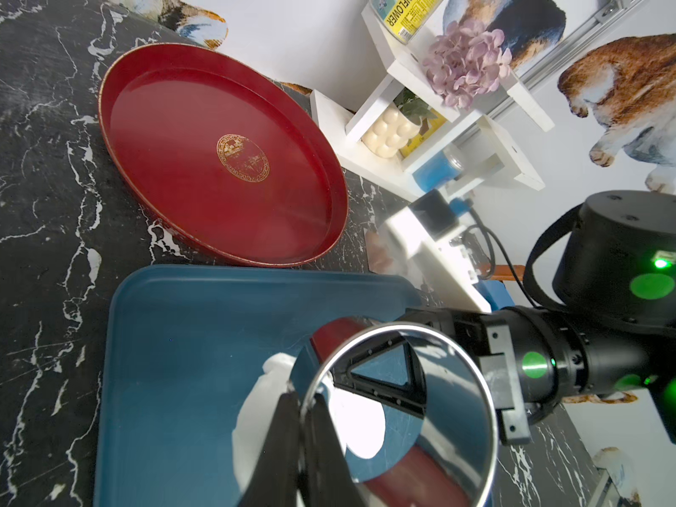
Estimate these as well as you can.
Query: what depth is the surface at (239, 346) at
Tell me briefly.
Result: Estimated at 24.2 cm.
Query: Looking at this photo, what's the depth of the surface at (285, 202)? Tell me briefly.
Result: The camera is 36.0 cm from the surface at (285, 202).
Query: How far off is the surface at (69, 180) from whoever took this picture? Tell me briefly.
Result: I'd say 20.9 cm.
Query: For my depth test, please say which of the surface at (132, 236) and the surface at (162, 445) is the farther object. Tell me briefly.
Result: The surface at (132, 236) is deeper.
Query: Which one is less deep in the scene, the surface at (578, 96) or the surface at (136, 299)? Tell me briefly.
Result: The nearer one is the surface at (136, 299).
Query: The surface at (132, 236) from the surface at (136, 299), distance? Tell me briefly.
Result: Just about 5.5 cm.
